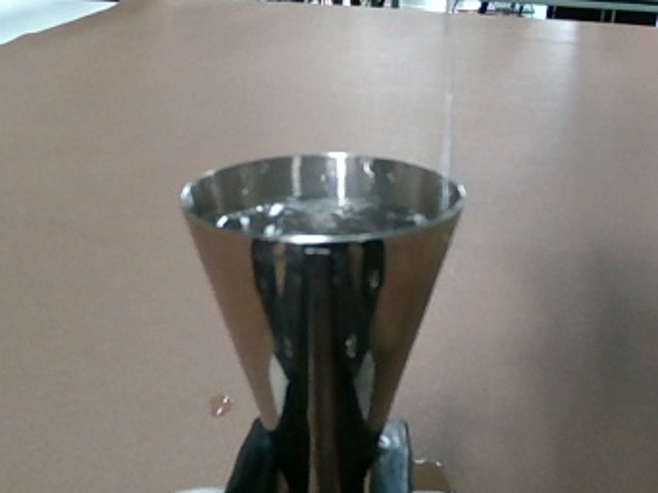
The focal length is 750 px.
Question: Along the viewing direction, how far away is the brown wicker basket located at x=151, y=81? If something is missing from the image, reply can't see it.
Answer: can't see it

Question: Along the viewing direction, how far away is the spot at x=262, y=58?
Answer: 79.5 cm

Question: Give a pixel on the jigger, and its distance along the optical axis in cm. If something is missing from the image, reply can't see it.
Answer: x=322, y=266, 11.1 cm

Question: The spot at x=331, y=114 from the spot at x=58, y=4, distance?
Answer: 69.1 cm

